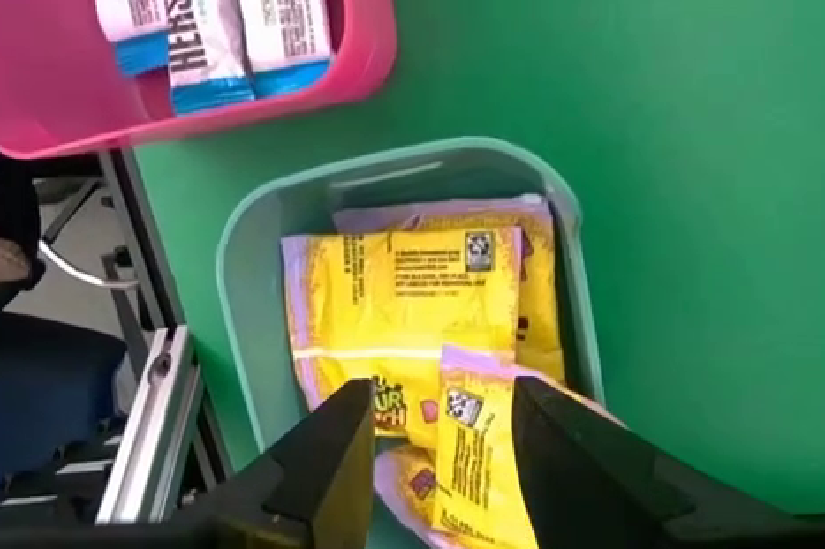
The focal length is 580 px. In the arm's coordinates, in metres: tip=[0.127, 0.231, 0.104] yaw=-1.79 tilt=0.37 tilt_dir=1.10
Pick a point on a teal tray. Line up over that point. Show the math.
Teal tray: pixel (253, 221)
Going straight down, the gripper lands at: (515, 303)
Error right in the picture ≈ -0.073 m
Error up in the picture ≈ 0.026 m
Picture right, in the arm's axes = (cos(yaw), sin(yaw)) = (cos(-1.79), sin(-1.79)) = (-0.217, -0.976)
Picture up, in the arm's axes = (-sin(yaw), cos(yaw)) = (0.976, -0.217)
Move = error right × picture right + error up × picture up = -0.073 × (-0.217, -0.976) + 0.026 × (0.976, -0.217) = (0.041, 0.066) m
Target = tip + move = (0.127, 0.231) + (0.041, 0.066) = (0.168, 0.297) m
Distance to move = √(0.041² + 0.066²) = 0.078 m
Lined up already (within 0.02 m)? 0.078 ≥ 0.02, so no
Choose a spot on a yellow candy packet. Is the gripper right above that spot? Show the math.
Yellow candy packet: pixel (472, 452)
Going straight down, the gripper lands at: (515, 303)
Error right in the picture ≈ -0.008 m
Error up in the picture ≈ -0.044 m
Picture right, in the arm's axes = (cos(yaw), sin(yaw)) = (cos(-1.79), sin(-1.79)) = (-0.217, -0.976)
Picture up, in the arm's axes = (-sin(yaw), cos(yaw)) = (0.976, -0.217)
Move = error right × picture right + error up × picture up = -0.008 × (-0.217, -0.976) + (-0.044) × (0.976, -0.217) = (-0.041, 0.017) m
Target = tip + move = (0.127, 0.231) + (-0.041, 0.017) = (0.086, 0.248) m
Distance to move = √((-0.041)² + 0.017²) = 0.044 m
Lined up (within 0.02 m)? 0.044 ≥ 0.02, so no
